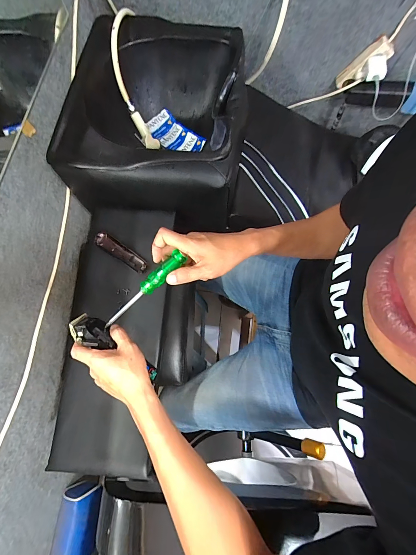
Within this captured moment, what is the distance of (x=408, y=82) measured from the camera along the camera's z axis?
2.650ft

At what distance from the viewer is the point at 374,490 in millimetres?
237

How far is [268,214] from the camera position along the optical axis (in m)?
0.743

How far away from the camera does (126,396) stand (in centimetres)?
39.4

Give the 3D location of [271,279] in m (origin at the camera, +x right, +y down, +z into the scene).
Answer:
(0.162, 0.006, 0.684)

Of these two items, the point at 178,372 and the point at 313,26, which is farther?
the point at 313,26

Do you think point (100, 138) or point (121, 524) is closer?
point (121, 524)

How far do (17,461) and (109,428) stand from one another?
0.750 ft

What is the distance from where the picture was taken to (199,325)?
123.4 cm

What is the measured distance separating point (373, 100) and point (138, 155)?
2.508 ft

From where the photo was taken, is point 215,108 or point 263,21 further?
point 263,21

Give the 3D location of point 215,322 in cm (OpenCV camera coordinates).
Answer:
(3.7, 21.4, 128.0)

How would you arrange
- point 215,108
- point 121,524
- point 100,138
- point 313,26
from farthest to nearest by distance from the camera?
point 313,26 > point 215,108 > point 100,138 > point 121,524

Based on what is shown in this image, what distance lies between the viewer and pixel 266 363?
0.615 m

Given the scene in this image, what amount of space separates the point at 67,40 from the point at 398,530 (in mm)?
998

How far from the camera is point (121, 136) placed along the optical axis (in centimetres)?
73.7

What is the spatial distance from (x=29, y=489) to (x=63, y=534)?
0.836 ft

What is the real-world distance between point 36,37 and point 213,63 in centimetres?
50.3

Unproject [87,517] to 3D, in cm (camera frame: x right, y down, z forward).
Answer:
(-35.5, 71.0, 79.0)

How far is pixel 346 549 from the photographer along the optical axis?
0.851 feet

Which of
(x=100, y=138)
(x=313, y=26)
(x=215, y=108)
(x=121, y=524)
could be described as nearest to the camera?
(x=121, y=524)

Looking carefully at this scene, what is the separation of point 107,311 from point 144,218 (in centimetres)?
25.2

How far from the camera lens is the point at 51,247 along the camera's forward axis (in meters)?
0.637
